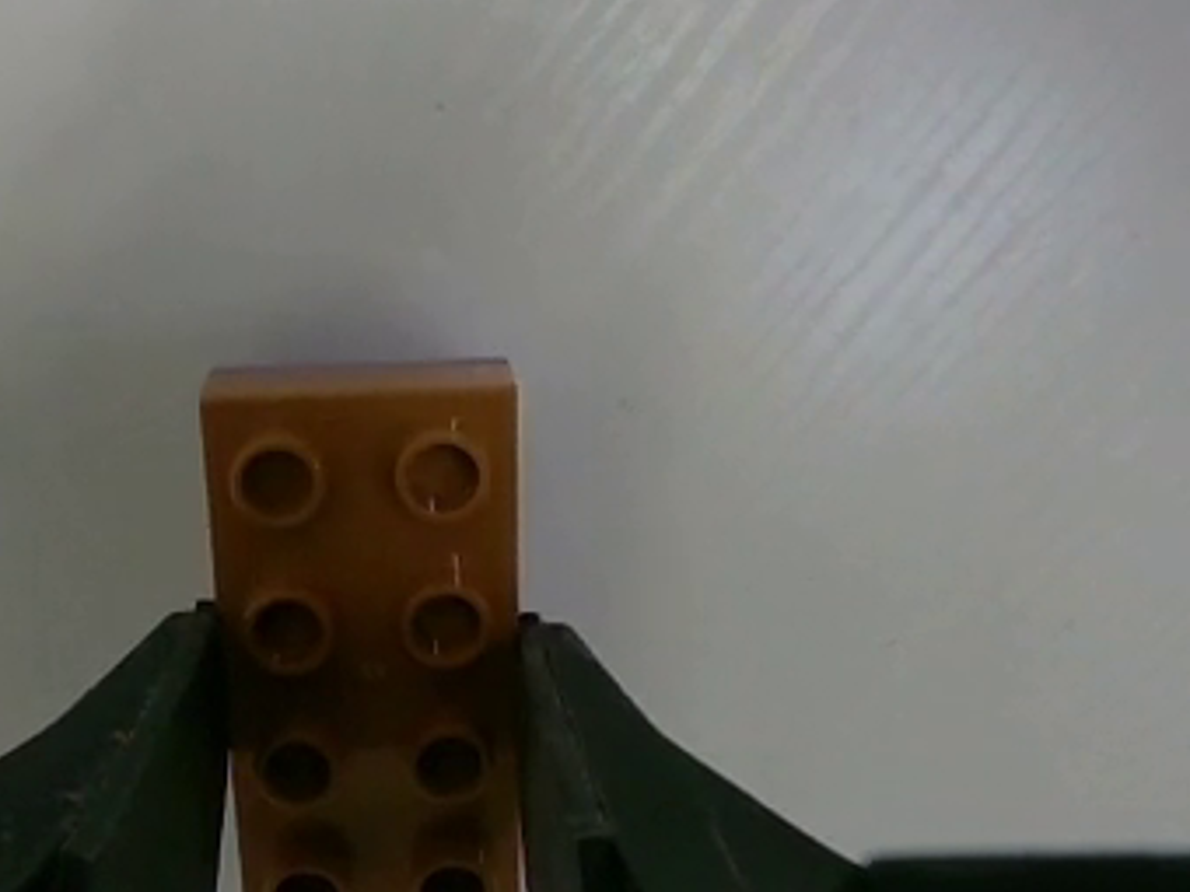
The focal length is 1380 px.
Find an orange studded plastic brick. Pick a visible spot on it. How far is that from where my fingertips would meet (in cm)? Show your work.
Where the fingertips would meet: pixel (374, 644), depth ~ 14.9 cm
Orange studded plastic brick: pixel (358, 480), depth ~ 13.2 cm
Ahead = object depth - fingertip depth = 13.2 - 14.9 = -1.7 cm
Right of the fingertips ~ -0.1 cm
Down from the fingertips ~ -1.8 cm
Total distance = sqrt(ahead**2 + right**2 + down**2) = sqrt((-1.7)**2 + (-0.1)**2 + (-1.8)**2) = 2.5 cm
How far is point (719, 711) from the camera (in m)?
0.176
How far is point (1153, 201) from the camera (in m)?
0.158
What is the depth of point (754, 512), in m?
0.167
